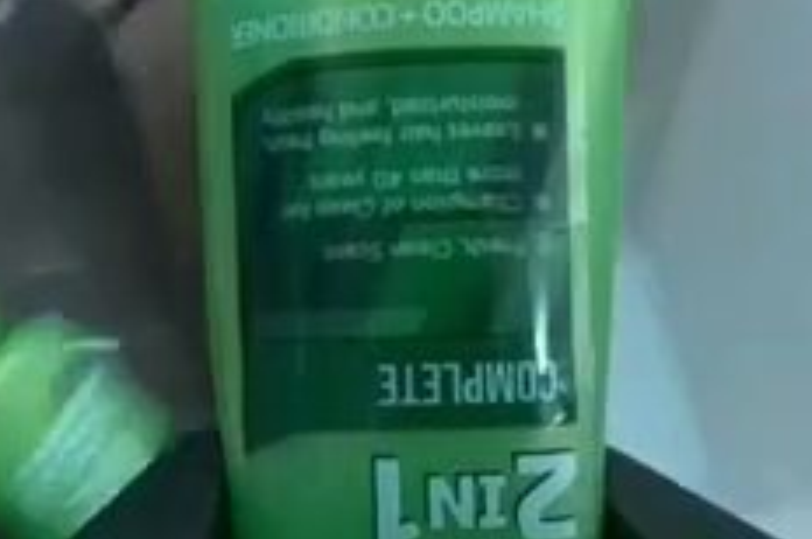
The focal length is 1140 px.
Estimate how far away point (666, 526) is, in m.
0.085
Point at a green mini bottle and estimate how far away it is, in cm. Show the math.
Pixel: (400, 246)
Opposite edges: (215, 374), (607, 374)
Size in pixels = 607 − 215 = 392 px
Actual size ≈ 3.1 cm
Distance from the camera = focal length × actual size / size in pixels = 1140 × 3.1 / 392 = 9.0 cm
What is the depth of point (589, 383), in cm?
8.8
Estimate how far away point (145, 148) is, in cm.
26.3
